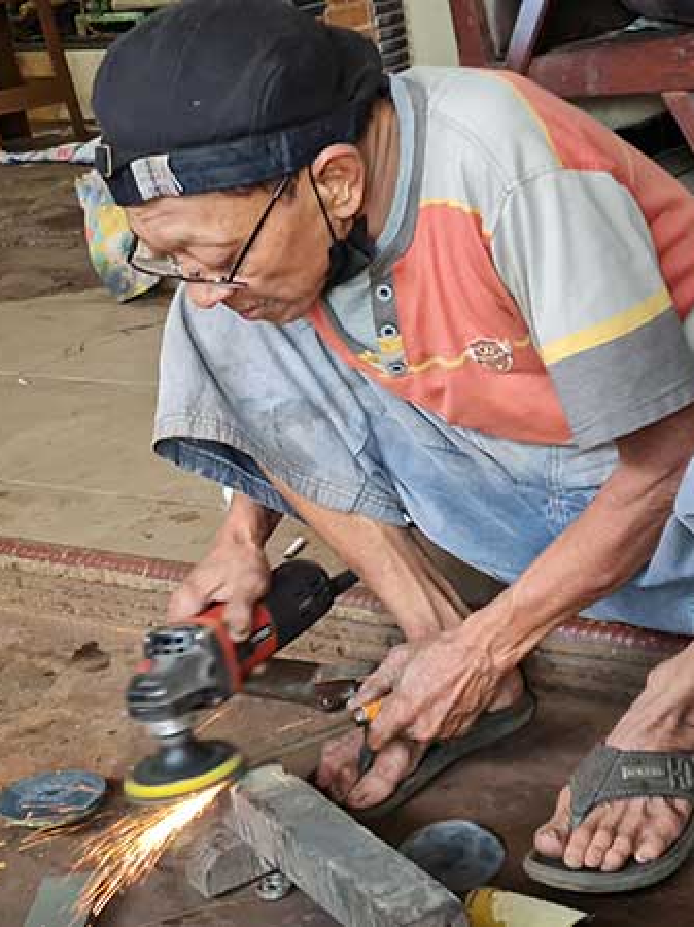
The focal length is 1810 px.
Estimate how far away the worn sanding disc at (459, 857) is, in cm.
234.2
